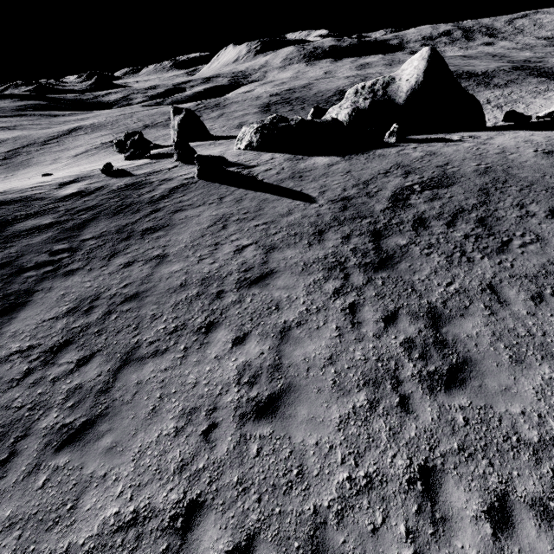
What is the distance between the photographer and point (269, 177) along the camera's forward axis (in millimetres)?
15750

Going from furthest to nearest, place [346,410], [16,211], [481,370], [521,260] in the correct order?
[16,211]
[521,260]
[481,370]
[346,410]

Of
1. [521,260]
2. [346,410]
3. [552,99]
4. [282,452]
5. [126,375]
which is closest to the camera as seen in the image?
[282,452]

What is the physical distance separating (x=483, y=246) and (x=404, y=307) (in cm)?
438

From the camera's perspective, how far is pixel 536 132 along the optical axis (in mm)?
20344

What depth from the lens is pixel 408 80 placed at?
2497 cm

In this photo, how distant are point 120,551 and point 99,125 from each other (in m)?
79.1

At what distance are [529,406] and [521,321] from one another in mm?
2450

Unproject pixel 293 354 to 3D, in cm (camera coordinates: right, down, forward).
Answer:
(40, 195, 698)

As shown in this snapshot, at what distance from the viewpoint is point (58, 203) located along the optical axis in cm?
1493

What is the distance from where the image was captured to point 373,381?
626cm

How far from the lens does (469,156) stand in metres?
16.1

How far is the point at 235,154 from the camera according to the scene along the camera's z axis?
2077 centimetres

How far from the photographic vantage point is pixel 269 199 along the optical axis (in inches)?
534

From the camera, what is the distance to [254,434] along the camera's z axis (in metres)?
5.62

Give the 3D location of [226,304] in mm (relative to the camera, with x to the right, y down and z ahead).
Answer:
(-1548, 834, 8469)

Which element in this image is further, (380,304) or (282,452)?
(380,304)

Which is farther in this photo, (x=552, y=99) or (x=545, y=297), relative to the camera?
(x=552, y=99)

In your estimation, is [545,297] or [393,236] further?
[393,236]

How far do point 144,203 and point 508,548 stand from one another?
16.3 meters

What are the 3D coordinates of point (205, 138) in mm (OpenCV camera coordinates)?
(-10103, -19533, 39188)

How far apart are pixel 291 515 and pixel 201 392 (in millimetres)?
2986

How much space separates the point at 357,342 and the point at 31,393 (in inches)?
320
